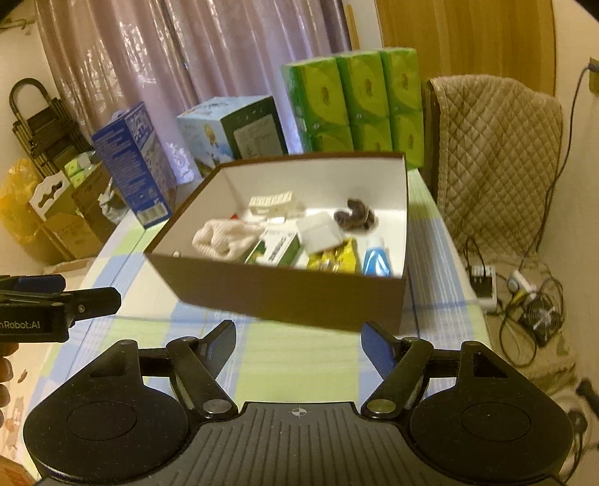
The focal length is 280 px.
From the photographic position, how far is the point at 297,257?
439 mm

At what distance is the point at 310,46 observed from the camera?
1.066 meters

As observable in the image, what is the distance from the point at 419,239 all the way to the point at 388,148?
209mm

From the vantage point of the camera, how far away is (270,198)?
50.2cm

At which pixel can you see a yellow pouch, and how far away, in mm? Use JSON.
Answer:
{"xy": [335, 258], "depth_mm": 403}

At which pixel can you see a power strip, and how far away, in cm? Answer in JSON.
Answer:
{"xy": [524, 283], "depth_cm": 56.4}

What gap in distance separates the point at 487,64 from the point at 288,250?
636mm

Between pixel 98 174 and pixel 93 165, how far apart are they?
13.3 centimetres

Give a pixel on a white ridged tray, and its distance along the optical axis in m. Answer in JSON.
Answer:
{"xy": [271, 202], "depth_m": 0.493}

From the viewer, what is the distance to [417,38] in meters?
0.422

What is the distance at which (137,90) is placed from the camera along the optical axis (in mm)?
1203

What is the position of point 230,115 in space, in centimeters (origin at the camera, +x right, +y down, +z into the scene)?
(-12.5, -26.1, 45.3)

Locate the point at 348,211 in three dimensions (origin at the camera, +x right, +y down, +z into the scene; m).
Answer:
(0.090, -0.085, 0.495)

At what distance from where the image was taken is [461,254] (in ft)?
2.355

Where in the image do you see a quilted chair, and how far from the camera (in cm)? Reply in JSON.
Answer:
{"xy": [494, 161], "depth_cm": 53.7}

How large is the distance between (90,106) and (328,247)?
190.2 cm

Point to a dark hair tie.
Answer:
[356, 217]

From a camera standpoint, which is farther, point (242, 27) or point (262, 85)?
point (262, 85)

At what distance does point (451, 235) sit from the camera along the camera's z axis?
0.679 metres

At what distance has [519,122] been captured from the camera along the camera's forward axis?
0.463 m

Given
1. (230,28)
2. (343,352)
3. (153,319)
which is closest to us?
(343,352)

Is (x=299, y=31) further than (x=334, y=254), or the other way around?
(x=299, y=31)

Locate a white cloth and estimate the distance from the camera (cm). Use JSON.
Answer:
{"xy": [225, 234], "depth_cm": 40.5}
